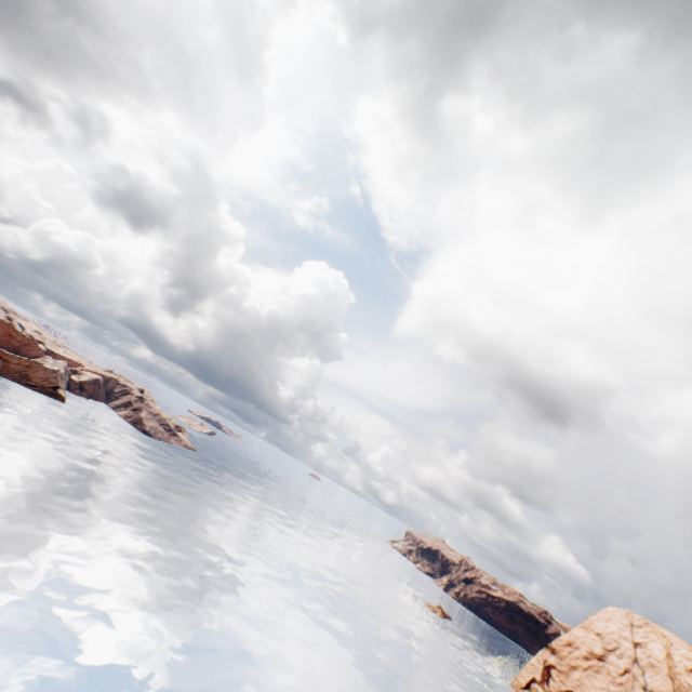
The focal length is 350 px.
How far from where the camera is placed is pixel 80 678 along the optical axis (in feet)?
88.7

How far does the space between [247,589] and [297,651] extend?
41.7ft

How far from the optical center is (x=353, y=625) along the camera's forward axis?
63.7m

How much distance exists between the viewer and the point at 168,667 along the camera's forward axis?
32.5 m

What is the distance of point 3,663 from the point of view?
82.2 feet

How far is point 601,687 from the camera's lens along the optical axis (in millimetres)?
76062

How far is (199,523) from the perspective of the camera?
70.0 metres

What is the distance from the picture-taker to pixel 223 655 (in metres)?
38.0

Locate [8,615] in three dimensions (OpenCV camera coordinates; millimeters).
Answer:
(-28015, 22367, 28688)

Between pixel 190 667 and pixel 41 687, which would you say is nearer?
pixel 41 687

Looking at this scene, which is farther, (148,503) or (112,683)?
(148,503)

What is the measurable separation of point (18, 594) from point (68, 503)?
72.7ft

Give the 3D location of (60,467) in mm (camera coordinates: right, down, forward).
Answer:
(-49594, 21094, 60000)

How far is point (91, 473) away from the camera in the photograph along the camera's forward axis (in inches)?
2554

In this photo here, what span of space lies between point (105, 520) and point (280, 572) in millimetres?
34536

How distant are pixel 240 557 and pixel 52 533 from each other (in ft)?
108

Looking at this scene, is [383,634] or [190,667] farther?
[383,634]

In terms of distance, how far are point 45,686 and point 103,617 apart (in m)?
9.21

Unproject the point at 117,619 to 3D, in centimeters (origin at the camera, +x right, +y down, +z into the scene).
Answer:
(-2297, 2742, 3475)

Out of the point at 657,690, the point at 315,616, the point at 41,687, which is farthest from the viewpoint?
the point at 657,690

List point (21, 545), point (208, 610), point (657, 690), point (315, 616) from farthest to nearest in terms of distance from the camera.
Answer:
point (657, 690), point (315, 616), point (208, 610), point (21, 545)

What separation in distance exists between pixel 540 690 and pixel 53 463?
110337mm

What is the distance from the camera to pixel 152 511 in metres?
63.4
